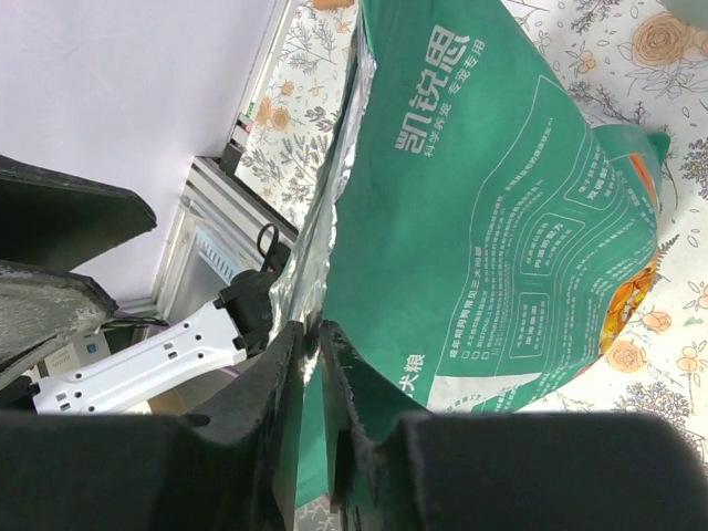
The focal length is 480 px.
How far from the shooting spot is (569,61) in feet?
1.394

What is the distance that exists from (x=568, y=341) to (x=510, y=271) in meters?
0.072

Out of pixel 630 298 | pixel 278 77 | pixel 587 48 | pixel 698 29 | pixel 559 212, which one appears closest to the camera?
pixel 559 212

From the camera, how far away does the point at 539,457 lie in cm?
3.2

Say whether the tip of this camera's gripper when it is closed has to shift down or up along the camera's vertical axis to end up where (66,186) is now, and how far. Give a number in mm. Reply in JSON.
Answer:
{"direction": "up", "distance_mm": 44}

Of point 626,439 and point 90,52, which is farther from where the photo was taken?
point 90,52

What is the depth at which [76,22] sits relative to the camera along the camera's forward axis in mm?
497

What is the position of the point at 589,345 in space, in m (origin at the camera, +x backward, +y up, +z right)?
(-0.273, -0.044, 0.129)

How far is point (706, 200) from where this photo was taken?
38.3cm

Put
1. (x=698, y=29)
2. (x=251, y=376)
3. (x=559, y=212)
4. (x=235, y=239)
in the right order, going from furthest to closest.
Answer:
(x=235, y=239) > (x=698, y=29) > (x=559, y=212) > (x=251, y=376)

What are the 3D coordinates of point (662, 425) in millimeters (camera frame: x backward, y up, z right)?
(-35, -11, 21)

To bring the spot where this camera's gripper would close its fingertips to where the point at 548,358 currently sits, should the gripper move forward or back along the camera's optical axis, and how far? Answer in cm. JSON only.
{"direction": "forward", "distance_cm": 9.5}

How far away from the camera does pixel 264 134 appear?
2.086 ft

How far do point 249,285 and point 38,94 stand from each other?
32.7cm

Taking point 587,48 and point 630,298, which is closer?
point 630,298

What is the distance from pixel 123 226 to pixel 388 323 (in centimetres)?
9.4

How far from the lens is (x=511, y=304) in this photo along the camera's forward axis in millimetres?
213

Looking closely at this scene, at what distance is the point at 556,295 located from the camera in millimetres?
240

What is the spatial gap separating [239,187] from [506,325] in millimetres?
549

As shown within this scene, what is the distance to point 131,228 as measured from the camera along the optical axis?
0.146 meters

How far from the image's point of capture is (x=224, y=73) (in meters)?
0.673

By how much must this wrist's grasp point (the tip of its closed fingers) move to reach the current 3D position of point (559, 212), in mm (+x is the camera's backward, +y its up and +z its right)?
(-60, 42, 99)

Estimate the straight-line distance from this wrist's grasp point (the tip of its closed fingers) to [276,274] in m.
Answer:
0.378

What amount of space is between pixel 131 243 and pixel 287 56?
0.381m

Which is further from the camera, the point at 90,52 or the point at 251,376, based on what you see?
the point at 90,52

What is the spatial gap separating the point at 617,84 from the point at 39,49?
22.18 inches

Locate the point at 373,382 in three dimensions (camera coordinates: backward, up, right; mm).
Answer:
(-93, -23, 4)
